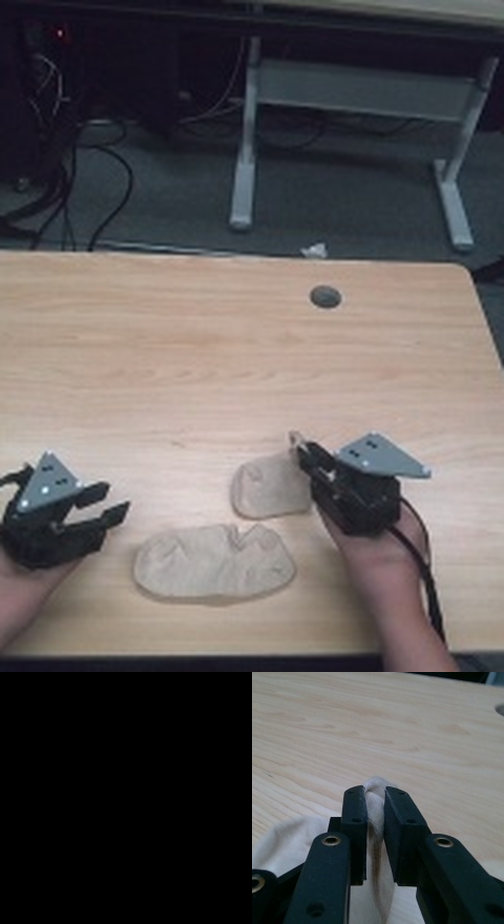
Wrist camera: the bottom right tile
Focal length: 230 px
**Question:** Determine whether the spot at pixel x=431, y=808 is positioned at a distance of less than 10 cm from the camera.
**Answer:** no

**Question:** Give me the depth of the smaller sock seen at x=286, y=841. Round it.
**Answer:** 18 cm

**Question:** Which is nearer to the camera, would you say: the spot at pixel x=338, y=761 or the spot at pixel x=337, y=840?
**Answer:** the spot at pixel x=337, y=840

**Question:** Which is the closer of the two, the spot at pixel x=402, y=832 or the spot at pixel x=364, y=740?
**Answer:** the spot at pixel x=402, y=832

**Question:** Tell me the distance from the viewpoint to the spot at pixel x=381, y=859. Round it.
**Answer:** 10 cm

